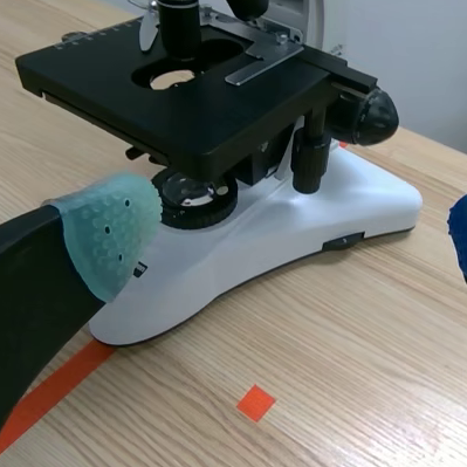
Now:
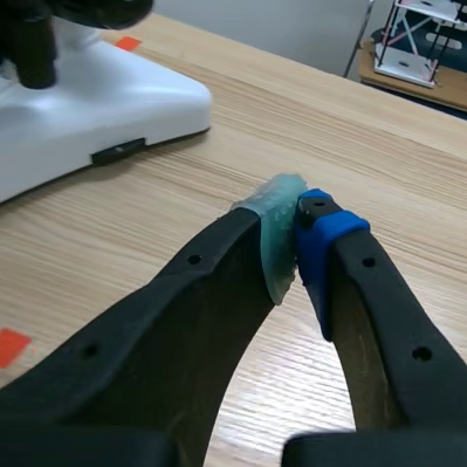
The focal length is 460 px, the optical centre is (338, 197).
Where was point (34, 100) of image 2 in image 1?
[295, 198]
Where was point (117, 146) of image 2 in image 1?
[343, 237]
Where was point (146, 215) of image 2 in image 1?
[361, 302]
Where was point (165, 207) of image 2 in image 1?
[376, 296]
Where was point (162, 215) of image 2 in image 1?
[373, 304]
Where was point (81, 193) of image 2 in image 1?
[310, 273]
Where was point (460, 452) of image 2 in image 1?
on the gripper
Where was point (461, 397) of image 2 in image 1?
on the gripper
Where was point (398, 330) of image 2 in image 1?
on the gripper
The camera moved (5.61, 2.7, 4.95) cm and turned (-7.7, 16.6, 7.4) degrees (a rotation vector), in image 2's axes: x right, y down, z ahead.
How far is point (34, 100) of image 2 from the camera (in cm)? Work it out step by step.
Match in image 1: (295, 198)
Lens distortion: too large to triangulate
Depth ≈ 29.9 cm
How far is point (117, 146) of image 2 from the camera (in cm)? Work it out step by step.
Match in image 1: (343, 237)
Lens distortion: small
Without the rotation = (343, 237) rotated by (7.7, -16.6, -7.4) degrees = (208, 183)
Shift in x = 208 - 117 = 91 px
Pixels from centre = 208 - 338 = -130 px
Depth = (focal length * move right - pixels from centre * move ahead) / shift = (460 * 5.61 - (-130) * 4.95) / 91 = (2580.6 - (-643.5)) / 91 = 3224.1 / 91 = 35.4 cm
